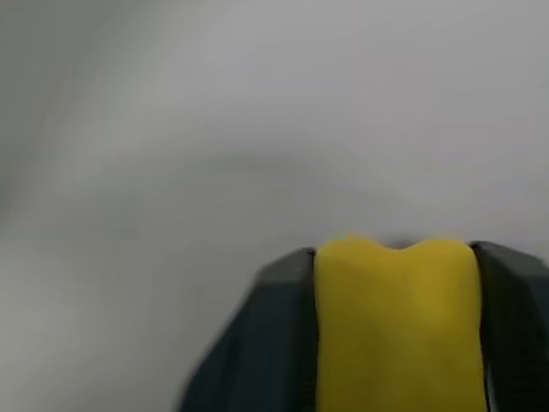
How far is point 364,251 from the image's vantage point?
95 mm

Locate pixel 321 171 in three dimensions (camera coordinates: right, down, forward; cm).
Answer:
(1.0, -0.7, 11.4)

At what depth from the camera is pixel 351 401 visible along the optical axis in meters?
0.08

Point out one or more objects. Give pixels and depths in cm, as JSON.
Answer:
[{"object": "eraser", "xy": [401, 389], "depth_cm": 8.2}]

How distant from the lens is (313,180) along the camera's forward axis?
0.11 metres

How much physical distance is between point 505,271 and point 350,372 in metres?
0.03

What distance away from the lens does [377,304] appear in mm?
88

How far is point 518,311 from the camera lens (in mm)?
73

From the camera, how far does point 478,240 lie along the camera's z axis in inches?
4.14

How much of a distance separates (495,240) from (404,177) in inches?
0.87

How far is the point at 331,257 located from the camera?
94 millimetres

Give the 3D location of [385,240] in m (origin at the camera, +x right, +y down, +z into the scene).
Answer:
(0.021, 0.007, 0.106)

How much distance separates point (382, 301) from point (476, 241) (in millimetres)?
21

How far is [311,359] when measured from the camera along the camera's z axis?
79 millimetres
